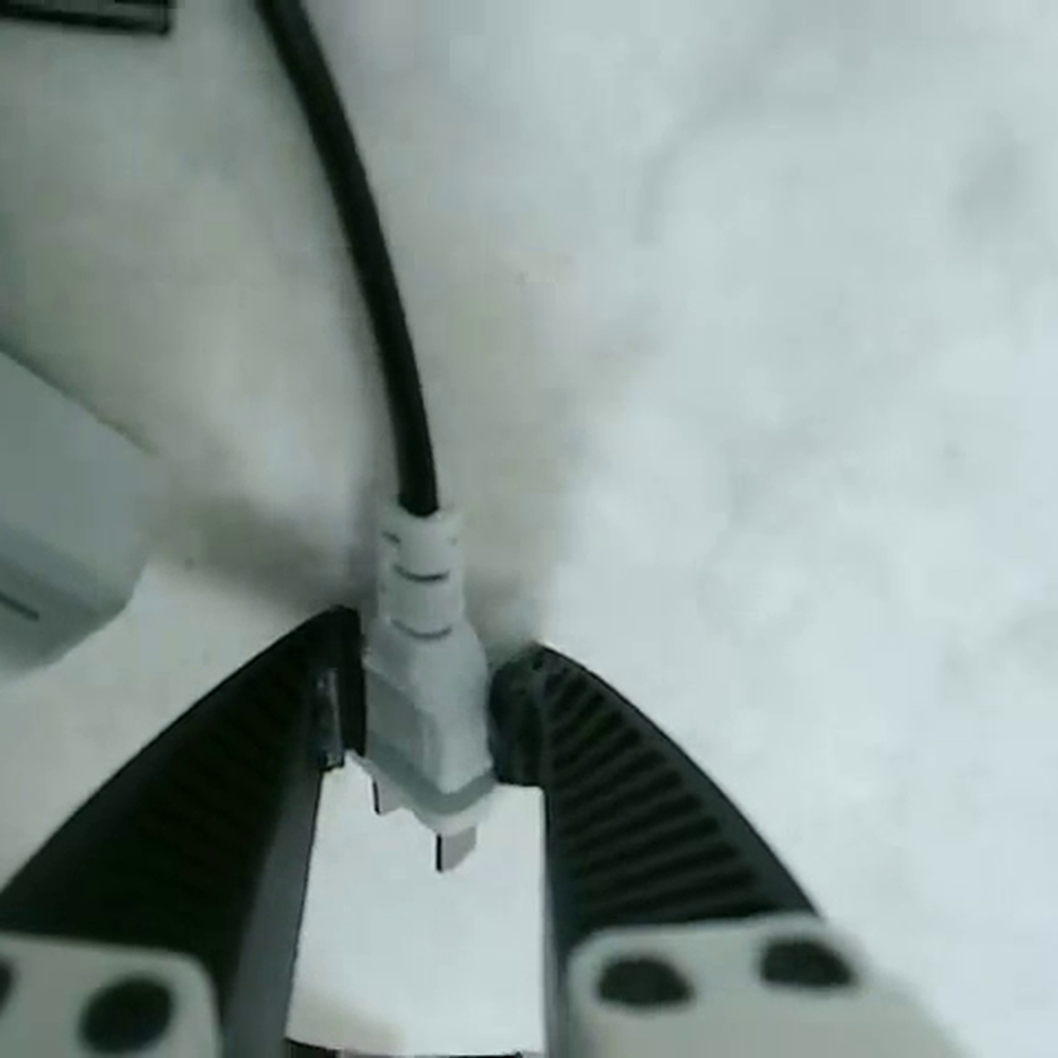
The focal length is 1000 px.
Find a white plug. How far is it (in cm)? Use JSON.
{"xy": [428, 761], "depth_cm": 12.5}
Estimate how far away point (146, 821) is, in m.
0.095
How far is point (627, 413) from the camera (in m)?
0.106
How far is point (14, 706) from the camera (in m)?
0.151
